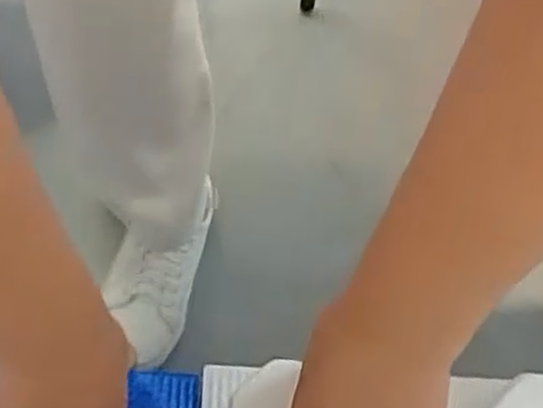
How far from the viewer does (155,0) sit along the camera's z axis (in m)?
0.624

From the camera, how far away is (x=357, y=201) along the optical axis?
1.076 m

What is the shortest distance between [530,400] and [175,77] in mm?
398

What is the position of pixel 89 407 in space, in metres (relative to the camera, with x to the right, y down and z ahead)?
(-0.099, 0.111, 0.420)

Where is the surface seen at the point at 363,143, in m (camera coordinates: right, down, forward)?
(0.119, -0.078, 1.077)

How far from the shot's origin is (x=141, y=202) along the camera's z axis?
80.9 cm

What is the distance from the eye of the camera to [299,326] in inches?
40.86

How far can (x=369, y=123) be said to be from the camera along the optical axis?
1076mm

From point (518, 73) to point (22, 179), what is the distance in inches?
7.48

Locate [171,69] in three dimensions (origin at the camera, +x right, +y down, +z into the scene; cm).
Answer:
(-8.9, -11.7, 69.8)

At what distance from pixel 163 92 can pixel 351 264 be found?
0.429 m

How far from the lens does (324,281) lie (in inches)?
41.54

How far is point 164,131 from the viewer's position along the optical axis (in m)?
0.768

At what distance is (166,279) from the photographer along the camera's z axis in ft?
2.711

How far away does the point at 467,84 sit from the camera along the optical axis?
306mm
